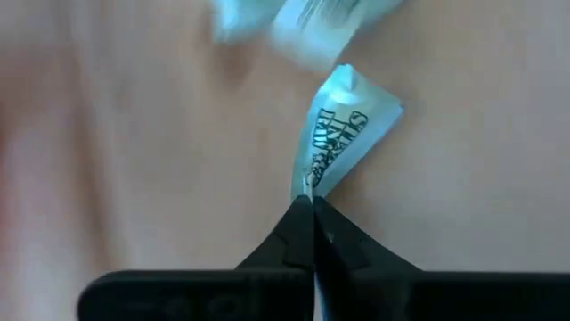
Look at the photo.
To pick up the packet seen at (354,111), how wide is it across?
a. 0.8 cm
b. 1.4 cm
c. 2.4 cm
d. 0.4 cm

c.

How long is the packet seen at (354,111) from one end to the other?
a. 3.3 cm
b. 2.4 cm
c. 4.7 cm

c.

